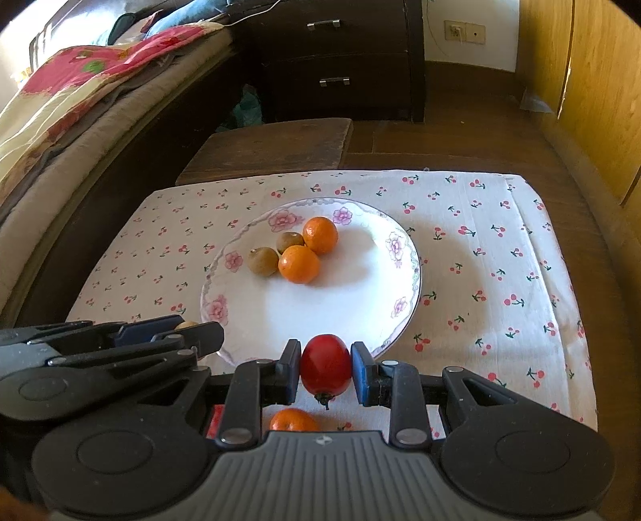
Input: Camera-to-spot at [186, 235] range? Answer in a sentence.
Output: In this image, the depth of the spot at [186, 235] is roughly 0.355 meters.
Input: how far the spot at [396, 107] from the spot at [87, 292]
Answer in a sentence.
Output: The distance from the spot at [396, 107] to the spot at [87, 292] is 0.944 meters.
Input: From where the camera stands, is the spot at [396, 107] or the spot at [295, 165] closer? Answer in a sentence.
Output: Depth-wise, of the spot at [396, 107] and the spot at [295, 165], the nearer is the spot at [295, 165].
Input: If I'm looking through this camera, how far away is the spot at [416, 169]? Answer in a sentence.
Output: Seen from the camera, the spot at [416, 169] lies at a depth of 0.732 meters.
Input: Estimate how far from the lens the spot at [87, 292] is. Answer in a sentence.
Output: The distance between the camera and the spot at [87, 292] comes out to 0.321 meters.
